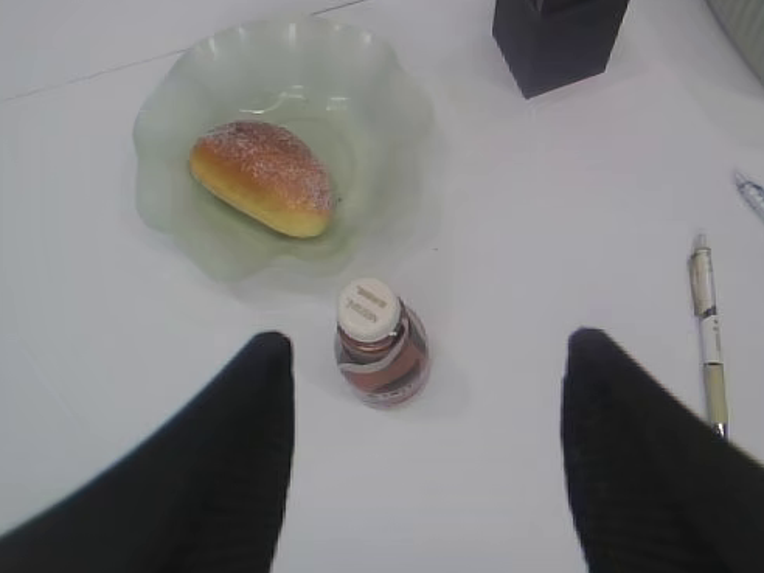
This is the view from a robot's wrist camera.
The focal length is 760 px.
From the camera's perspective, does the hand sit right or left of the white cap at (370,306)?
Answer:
right
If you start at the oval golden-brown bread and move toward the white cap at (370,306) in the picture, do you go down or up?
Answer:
down
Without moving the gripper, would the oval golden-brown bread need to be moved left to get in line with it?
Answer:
Nope
